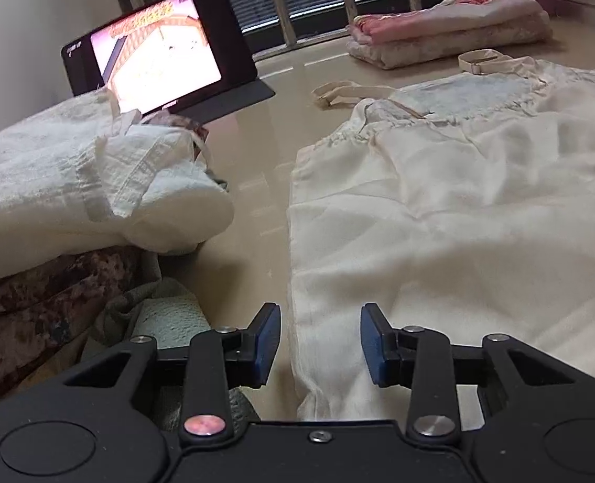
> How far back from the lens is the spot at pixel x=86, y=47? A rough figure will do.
50 cm or so.
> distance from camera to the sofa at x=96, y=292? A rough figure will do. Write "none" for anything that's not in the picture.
none
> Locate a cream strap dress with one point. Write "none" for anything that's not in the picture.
x=494, y=207
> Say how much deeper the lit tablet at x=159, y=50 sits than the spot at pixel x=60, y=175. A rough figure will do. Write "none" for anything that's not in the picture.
The gap is 39 cm.
